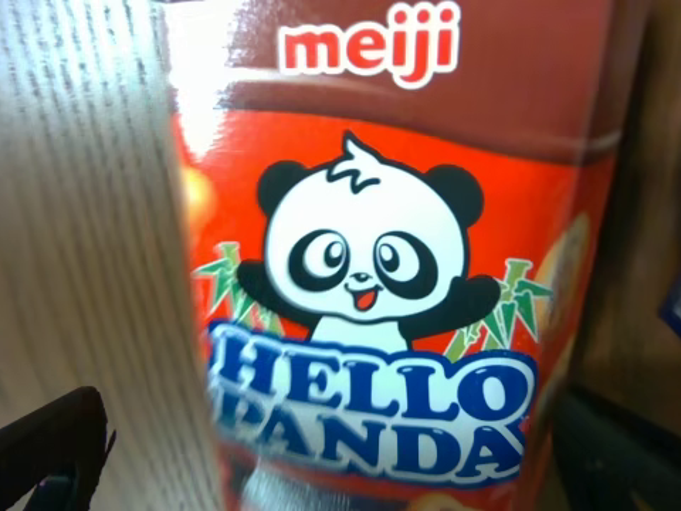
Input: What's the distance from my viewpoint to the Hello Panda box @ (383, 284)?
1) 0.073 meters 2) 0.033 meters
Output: 1)
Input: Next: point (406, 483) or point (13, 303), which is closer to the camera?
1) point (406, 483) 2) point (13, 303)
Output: 1)
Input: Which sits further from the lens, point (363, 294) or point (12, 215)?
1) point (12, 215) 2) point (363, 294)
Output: 1)
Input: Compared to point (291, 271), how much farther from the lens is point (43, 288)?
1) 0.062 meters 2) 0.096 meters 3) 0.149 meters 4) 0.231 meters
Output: 1)
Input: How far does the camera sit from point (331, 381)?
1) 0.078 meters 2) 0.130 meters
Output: 1)
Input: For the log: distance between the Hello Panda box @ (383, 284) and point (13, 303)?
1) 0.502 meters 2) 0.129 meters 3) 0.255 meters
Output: 2)
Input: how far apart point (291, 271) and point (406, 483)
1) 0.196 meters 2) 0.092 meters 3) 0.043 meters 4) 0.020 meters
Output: 3)
